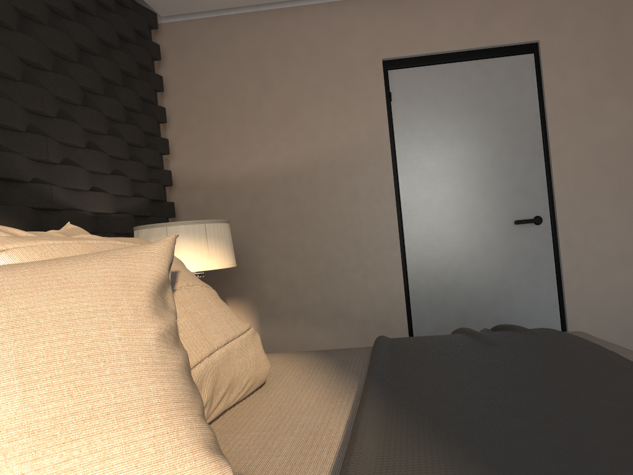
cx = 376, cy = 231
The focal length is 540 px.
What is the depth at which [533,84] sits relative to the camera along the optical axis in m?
3.48

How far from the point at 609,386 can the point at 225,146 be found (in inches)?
119

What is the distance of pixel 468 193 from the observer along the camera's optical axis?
3.51 meters

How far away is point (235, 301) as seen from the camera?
3.56 m

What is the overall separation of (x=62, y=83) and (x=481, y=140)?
2340mm

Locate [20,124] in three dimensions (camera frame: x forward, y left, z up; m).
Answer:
(2.09, 1.37, 0.42)

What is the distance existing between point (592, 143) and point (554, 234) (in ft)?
2.01

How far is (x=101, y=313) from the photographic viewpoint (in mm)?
704

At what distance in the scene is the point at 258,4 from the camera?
11.3 ft

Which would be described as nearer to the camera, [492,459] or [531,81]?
[492,459]

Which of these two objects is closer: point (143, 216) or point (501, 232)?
point (143, 216)

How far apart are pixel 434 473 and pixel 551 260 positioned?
295cm

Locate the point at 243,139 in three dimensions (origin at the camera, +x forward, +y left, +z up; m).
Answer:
(3.56, 0.87, 0.61)

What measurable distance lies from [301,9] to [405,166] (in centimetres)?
123

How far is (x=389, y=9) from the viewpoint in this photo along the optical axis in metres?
3.49

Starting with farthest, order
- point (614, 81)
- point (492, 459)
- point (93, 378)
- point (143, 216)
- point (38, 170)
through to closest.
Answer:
1. point (614, 81)
2. point (143, 216)
3. point (38, 170)
4. point (492, 459)
5. point (93, 378)

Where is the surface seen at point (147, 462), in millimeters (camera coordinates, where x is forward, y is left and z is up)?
(627, 264, -265)

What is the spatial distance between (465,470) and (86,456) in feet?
1.49

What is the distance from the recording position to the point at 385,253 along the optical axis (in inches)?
137

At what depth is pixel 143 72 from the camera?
3.25 metres

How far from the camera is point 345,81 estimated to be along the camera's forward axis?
3.51 meters

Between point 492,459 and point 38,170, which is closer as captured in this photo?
point 492,459

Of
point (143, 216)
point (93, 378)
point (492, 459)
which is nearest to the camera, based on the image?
point (93, 378)
